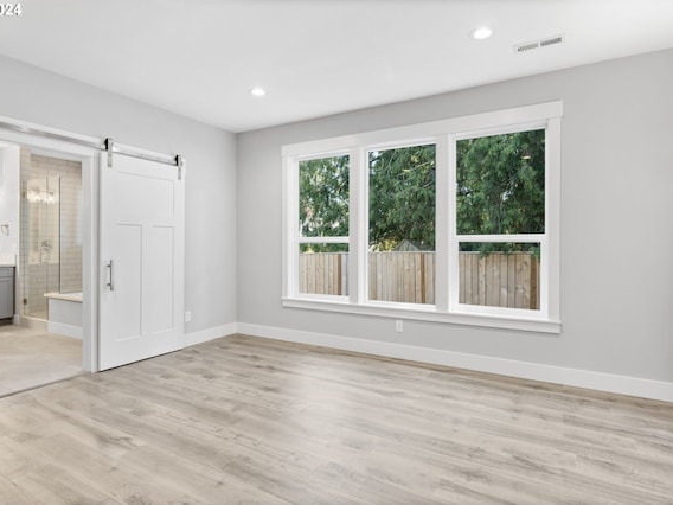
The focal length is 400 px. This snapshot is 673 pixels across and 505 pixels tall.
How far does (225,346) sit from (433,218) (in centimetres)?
288

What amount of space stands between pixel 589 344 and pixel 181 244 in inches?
170

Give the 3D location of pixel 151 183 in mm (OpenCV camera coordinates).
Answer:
(-2036, -763, 4444)

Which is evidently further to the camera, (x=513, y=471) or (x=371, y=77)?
(x=371, y=77)

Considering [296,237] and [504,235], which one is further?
[296,237]

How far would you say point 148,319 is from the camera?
4417mm

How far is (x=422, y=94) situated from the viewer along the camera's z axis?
406cm

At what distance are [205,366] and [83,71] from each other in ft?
9.72

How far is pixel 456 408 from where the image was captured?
9.75ft

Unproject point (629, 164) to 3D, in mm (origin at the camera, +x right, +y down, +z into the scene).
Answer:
(2402, -723, 3201)

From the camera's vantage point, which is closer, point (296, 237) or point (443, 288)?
point (443, 288)

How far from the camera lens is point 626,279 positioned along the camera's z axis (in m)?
3.23

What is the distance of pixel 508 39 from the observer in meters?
2.96

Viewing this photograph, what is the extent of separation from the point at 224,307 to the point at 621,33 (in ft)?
16.4

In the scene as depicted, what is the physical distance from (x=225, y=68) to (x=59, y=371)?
3.31 metres

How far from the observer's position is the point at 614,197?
3264mm

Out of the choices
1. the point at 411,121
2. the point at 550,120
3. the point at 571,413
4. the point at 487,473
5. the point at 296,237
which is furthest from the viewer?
the point at 296,237

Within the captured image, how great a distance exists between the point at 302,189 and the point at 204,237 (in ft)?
4.62

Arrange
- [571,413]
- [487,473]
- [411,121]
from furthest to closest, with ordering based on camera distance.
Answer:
1. [411,121]
2. [571,413]
3. [487,473]

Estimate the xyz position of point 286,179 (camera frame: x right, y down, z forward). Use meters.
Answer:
(-0.65, -0.94, 5.16)

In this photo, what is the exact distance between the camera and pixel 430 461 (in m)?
2.25

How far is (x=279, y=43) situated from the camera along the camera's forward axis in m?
3.07

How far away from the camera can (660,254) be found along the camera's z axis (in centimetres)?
310
